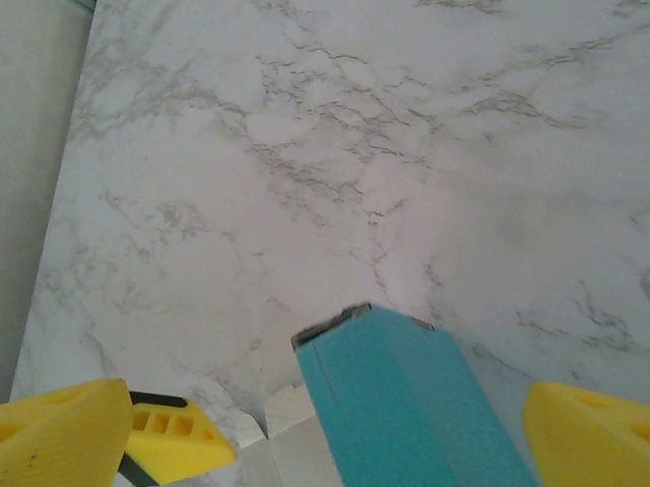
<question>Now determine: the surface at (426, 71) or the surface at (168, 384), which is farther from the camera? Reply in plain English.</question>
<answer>Probably the surface at (168, 384).</answer>
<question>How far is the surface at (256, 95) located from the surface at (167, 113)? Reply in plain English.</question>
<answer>Best guess: 14.1 cm.</answer>
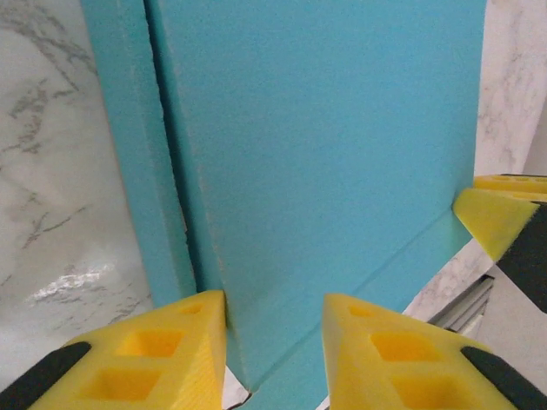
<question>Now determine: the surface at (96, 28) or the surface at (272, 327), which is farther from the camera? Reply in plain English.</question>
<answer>Probably the surface at (272, 327).</answer>
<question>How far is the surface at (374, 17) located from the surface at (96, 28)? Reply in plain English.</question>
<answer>Best guess: 9.1 cm.</answer>
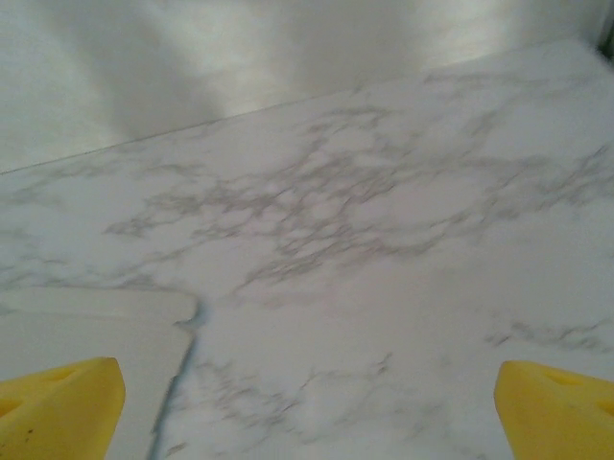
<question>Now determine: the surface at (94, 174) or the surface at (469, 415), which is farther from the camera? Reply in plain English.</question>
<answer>Probably the surface at (94, 174).</answer>
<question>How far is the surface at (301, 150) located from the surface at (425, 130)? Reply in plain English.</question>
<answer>Best guess: 13.3 cm.</answer>
